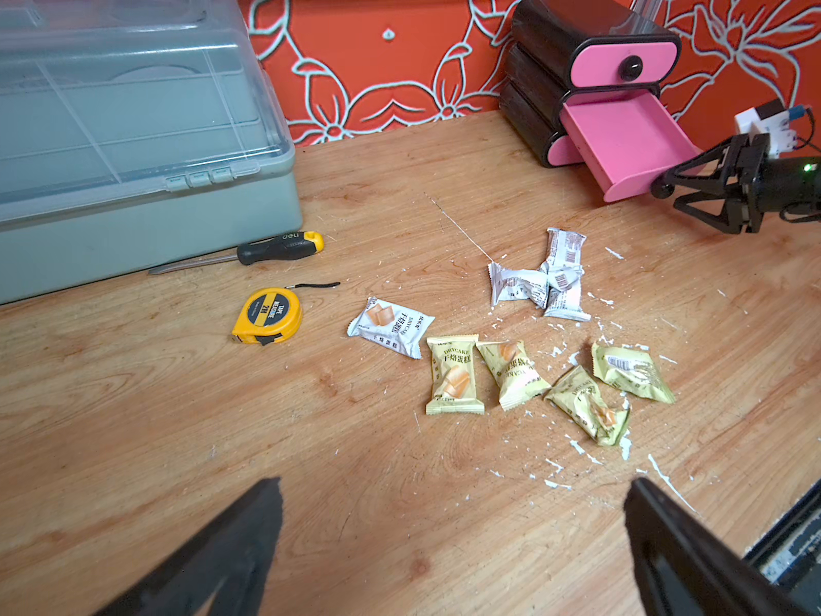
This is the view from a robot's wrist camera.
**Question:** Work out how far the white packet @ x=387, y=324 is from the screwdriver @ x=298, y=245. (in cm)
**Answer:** 15.4 cm

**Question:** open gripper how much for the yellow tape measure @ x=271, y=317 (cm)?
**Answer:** 6.2 cm

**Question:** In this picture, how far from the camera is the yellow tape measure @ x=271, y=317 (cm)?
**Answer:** 35.7 cm

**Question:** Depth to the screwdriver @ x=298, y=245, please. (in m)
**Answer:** 0.418 m

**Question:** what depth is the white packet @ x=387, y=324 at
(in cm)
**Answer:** 36.7 cm

